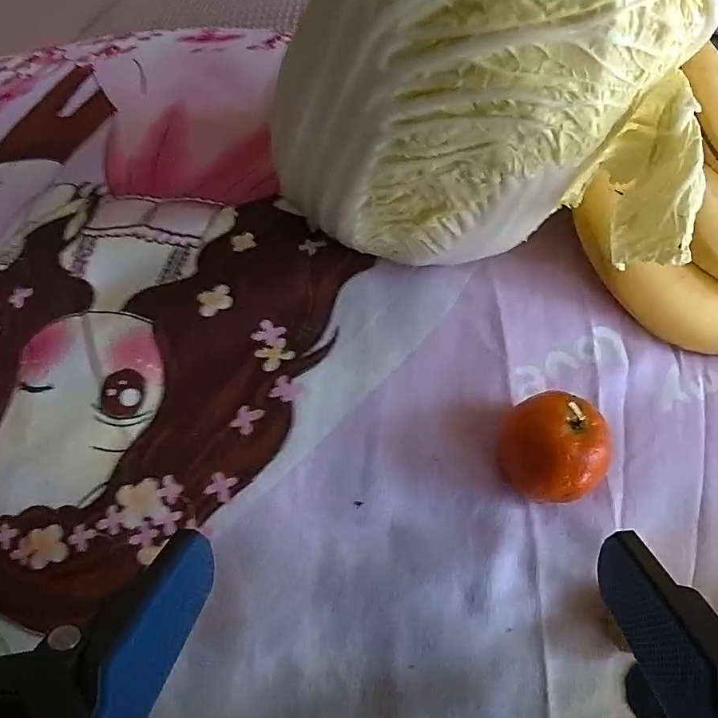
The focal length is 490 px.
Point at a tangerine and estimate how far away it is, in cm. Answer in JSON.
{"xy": [553, 446], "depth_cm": 14.4}
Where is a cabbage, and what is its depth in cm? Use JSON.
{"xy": [500, 2], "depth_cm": 7.5}
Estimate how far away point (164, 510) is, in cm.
14.6
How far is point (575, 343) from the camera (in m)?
0.18
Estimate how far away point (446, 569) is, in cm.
15.1
